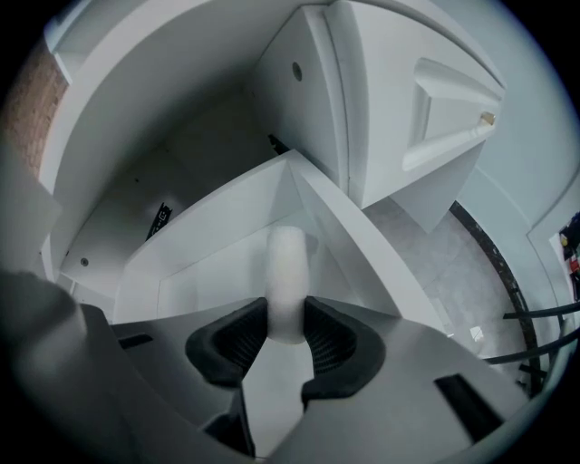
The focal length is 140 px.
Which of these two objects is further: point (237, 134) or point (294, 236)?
point (237, 134)

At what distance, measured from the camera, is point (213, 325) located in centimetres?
5.5

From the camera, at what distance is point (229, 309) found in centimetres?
7.7

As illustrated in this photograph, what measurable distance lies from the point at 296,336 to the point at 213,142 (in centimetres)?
46.8

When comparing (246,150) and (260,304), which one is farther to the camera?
(246,150)

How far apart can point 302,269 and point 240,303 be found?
0.176 feet

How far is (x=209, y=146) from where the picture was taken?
12.96 inches

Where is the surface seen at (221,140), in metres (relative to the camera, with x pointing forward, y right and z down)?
(0.329, -0.194, -0.255)

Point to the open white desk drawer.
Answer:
(204,250)

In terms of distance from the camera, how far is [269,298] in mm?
102

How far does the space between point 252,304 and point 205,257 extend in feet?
0.505

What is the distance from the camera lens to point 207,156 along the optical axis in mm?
348

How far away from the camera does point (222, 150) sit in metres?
0.352

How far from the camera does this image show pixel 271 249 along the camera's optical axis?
0.111m

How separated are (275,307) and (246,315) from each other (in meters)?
0.029

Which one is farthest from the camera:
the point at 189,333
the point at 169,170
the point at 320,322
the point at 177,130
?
the point at 169,170

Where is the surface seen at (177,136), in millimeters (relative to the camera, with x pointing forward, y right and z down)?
(272, -312, -258)

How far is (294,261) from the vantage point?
0.349 feet
